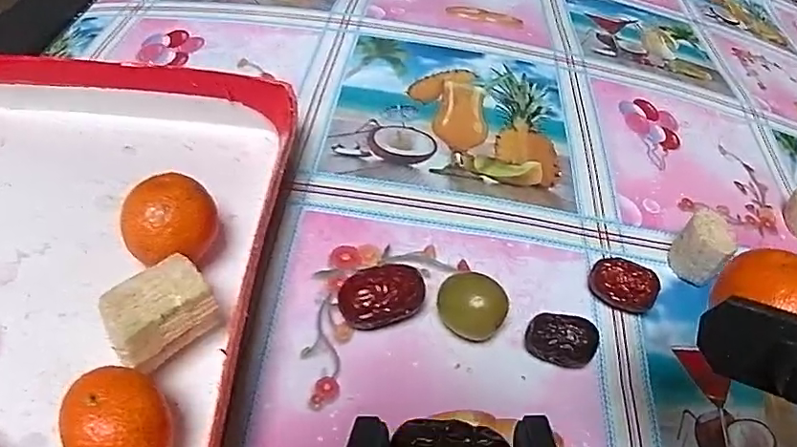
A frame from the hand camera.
To place the dark wrinkled date at <380, 296> at the beige peeled chunk at <162, 308>, which direction across the image would it travel, left or right? Left
With respect to the camera, is the orange at <114, 416> moved farther or closer when it's brought to the dark wrinkled date at <380, 296>? Farther
hey, in this photo is the dark wrinkled date at <380, 296> on the left or right side of the orange at <114, 416>? Right
With respect to the image's vertical axis, is the dark wrinkled date at <380, 296> displaced down or up from the orange at <114, 416>? Up
Considering only width, is the dark wrinkled date at <380, 296> narrow enough to pass between fingers opened to 0.01 m? No
On the screen, to get to the beige peeled chunk at <162, 308>, which vertical direction does the orange at <114, 416> need to take? Up
